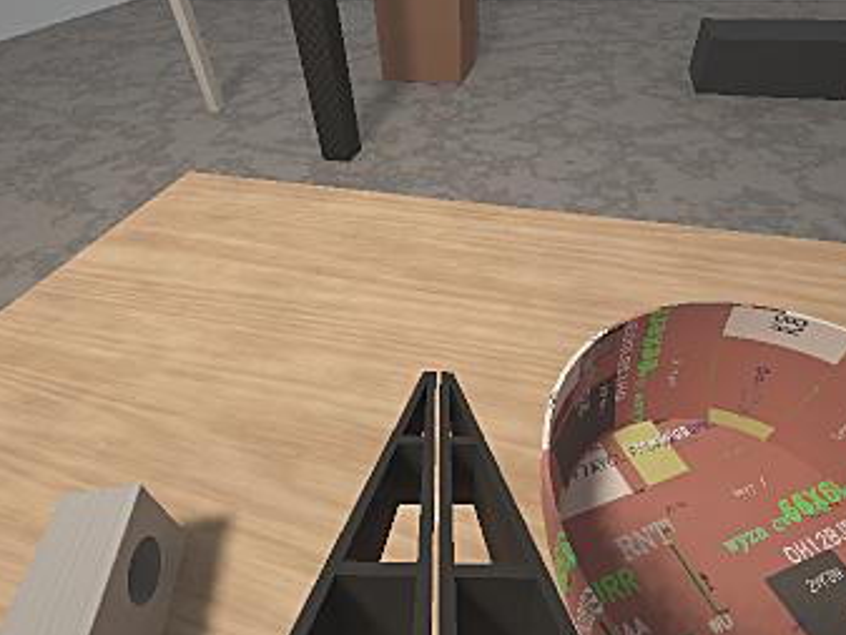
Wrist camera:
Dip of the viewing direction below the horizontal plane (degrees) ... 45
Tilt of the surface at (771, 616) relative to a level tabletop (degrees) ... 0
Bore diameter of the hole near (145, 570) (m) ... 0.029
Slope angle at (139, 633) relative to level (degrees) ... 90
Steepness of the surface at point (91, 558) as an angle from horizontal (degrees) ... 0
